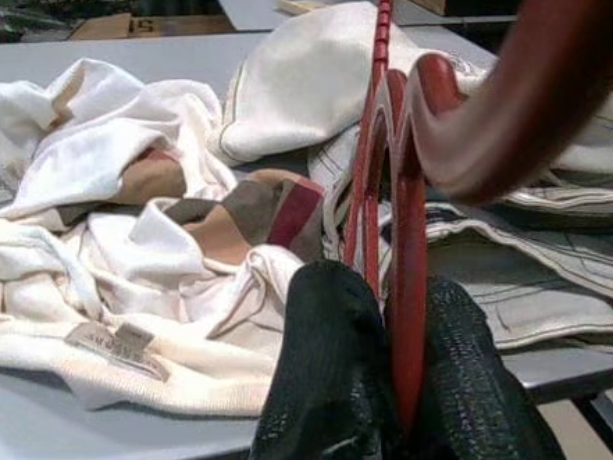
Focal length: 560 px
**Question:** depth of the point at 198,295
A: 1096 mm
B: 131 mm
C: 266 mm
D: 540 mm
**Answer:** C

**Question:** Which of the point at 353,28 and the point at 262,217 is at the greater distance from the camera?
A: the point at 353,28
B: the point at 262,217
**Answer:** A

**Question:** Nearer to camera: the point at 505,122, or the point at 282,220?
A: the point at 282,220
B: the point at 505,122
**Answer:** B

